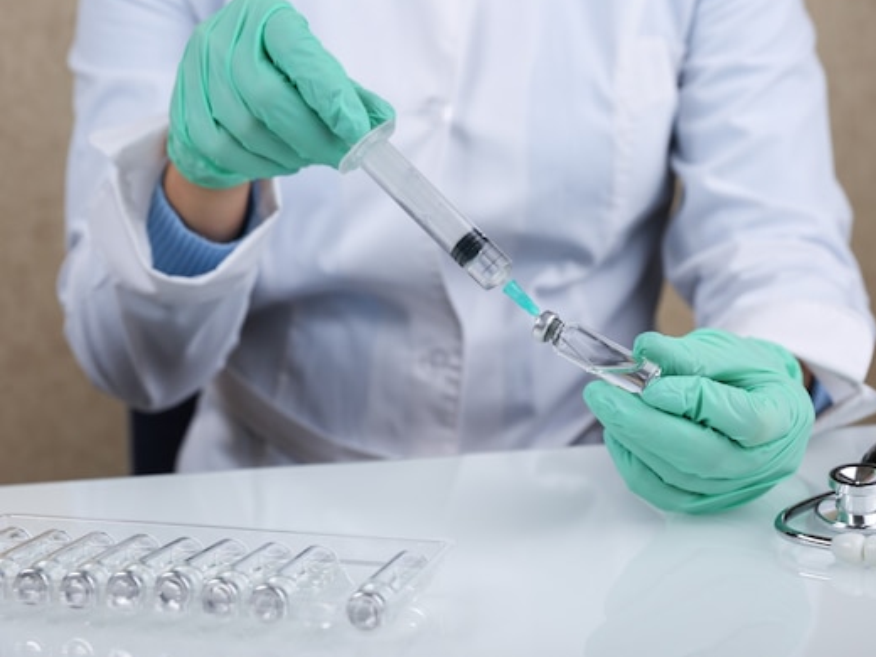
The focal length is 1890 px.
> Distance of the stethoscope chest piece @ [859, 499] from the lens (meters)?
0.889 m or so.
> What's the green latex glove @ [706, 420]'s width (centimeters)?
10.4 cm
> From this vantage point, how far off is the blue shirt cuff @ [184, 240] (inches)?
Somewhere near 43.9 in.
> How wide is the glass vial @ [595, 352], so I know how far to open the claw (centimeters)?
Around 1.8 cm across.
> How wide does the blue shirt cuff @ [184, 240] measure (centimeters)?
Around 7.1 cm across.
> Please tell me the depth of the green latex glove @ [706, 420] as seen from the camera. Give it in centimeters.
93.2 cm, roughly.
